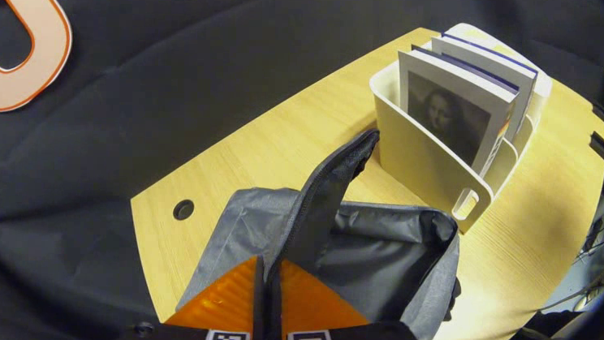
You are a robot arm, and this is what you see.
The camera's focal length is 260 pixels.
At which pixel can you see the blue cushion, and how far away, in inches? I can't answer that: there isn't a blue cushion in the photo.
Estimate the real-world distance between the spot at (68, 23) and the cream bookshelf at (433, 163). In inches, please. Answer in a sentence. It comes to 25.2 inches.
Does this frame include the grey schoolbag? Yes.
